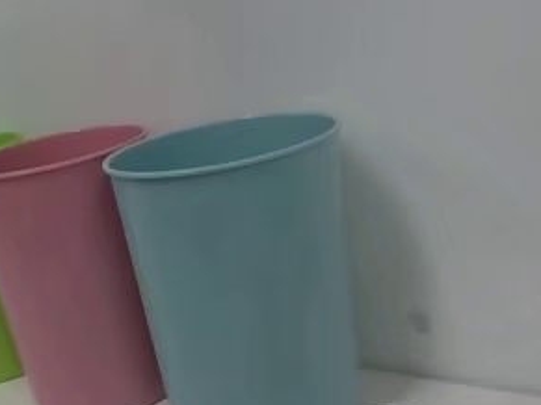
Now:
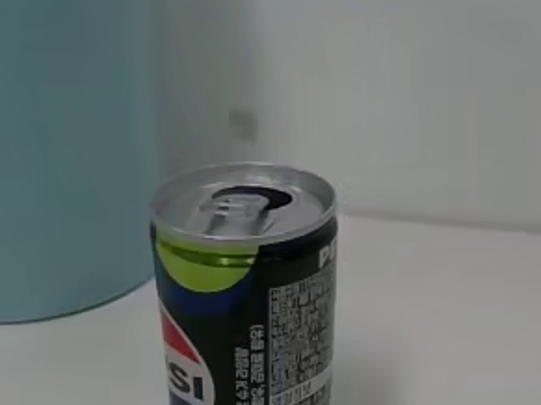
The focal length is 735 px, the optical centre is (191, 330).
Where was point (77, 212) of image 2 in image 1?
[294, 400]
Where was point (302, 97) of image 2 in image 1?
[463, 307]
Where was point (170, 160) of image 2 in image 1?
[366, 343]
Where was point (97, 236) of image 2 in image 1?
out of view
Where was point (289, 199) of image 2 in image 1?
out of view
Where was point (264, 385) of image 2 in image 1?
out of view
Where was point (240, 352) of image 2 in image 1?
out of view
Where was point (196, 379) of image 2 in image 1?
out of view
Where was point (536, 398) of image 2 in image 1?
out of view
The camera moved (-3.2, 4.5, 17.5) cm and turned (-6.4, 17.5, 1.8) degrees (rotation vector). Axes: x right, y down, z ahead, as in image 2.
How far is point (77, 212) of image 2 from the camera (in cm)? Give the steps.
Match in image 1: (294, 400)
Lens distortion: small
With the camera's turn undone = (294, 400) rotated by (6.4, -17.5, -1.8) degrees = (68, 317)
Parallax in y = 317 - 212 = 105 px
Pixels from centre = 317 - 330 = -13 px
Depth = (focal length · move down - pixels from centre · move ahead) / parallax = (735 · 4.5 - (-13) · 17.5) / 105 = (3307.5 - (-227.5)) / 105 = 3535 / 105 = 33.7 cm
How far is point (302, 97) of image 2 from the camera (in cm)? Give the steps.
Match in image 1: (463, 307)
Lens distortion: small
With the camera's turn undone = (463, 307) rotated by (6.4, -17.5, -1.8) degrees = (226, 223)
Parallax in y = 223 - 97 = 126 px
Pixels from centre = 223 - 330 = -107 px
Depth = (focal length · move down - pixels from centre · move ahead) / parallax = (735 · 4.5 - (-107) · 17.5) / 126 = (3307.5 - (-1872.5)) / 126 = 5180 / 126 = 41.1 cm
